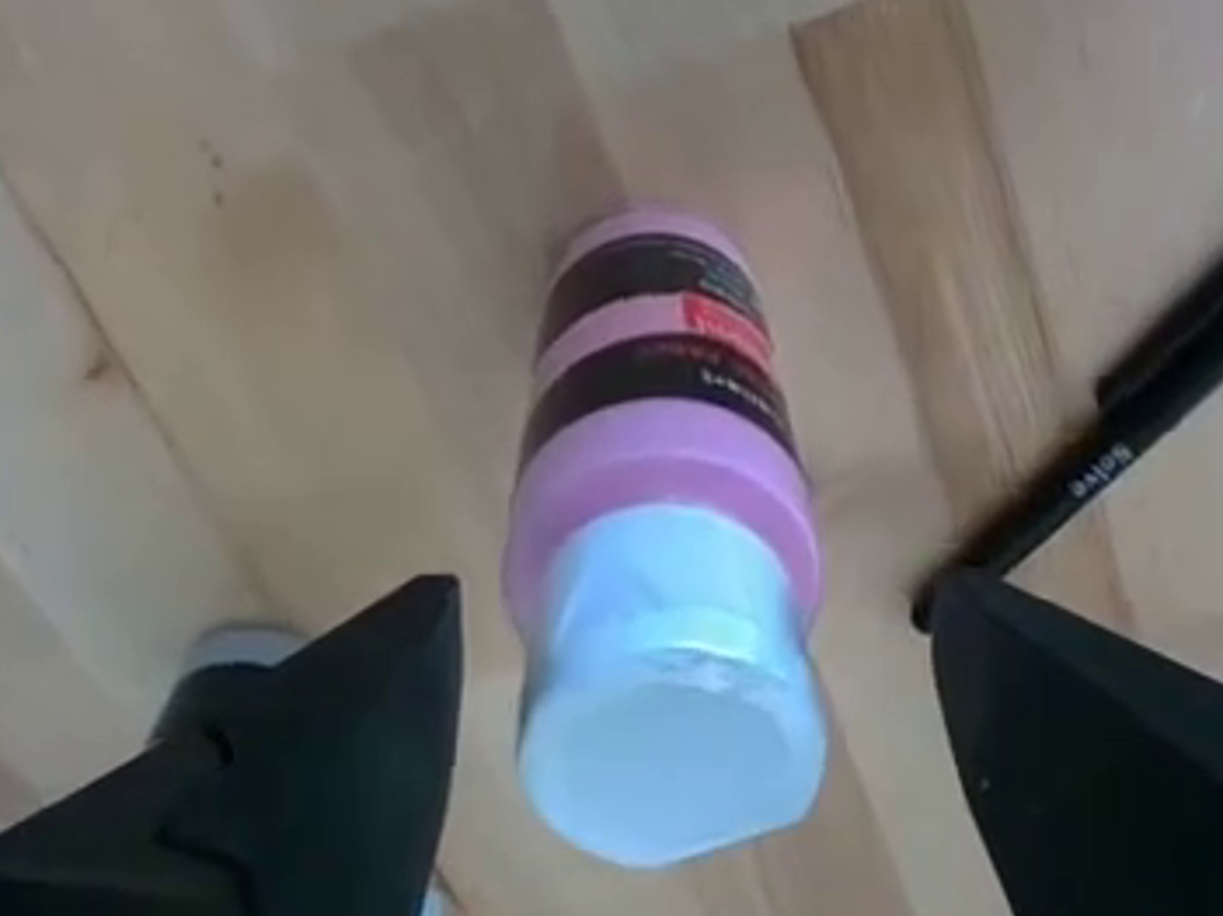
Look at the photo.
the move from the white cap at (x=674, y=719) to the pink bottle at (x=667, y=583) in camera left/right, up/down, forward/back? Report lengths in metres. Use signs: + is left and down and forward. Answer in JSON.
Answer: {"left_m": 0.000, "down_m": -0.010, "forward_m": 0.006}
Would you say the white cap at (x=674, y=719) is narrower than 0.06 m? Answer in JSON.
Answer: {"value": true}
